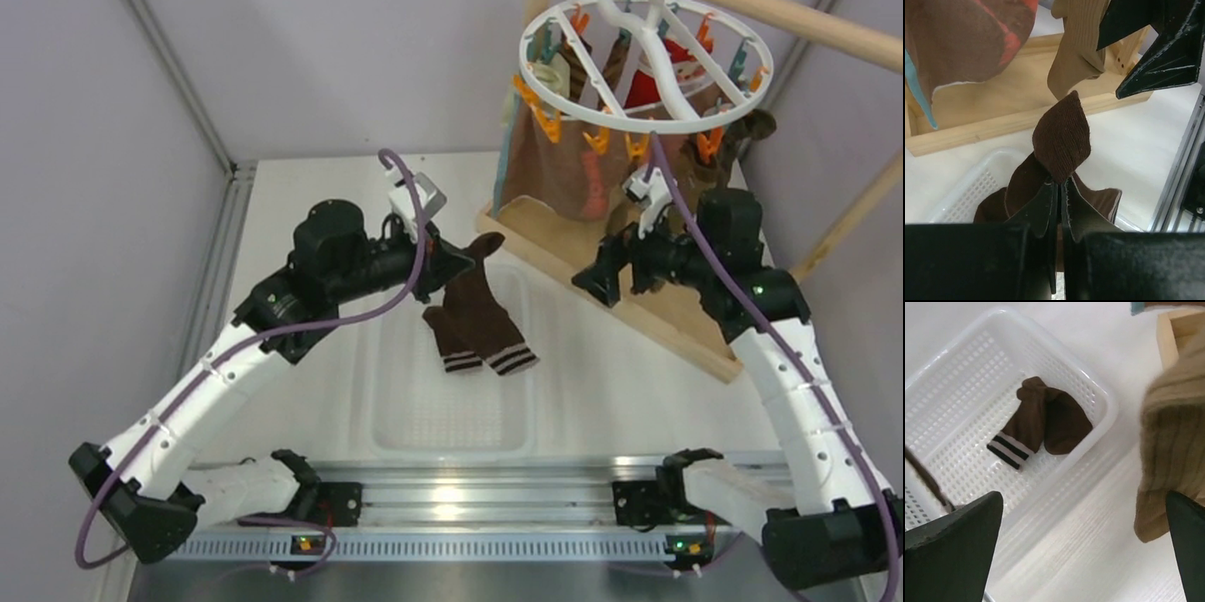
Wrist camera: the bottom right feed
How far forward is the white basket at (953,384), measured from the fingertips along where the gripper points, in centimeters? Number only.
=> 29.2
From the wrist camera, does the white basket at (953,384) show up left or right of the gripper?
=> left
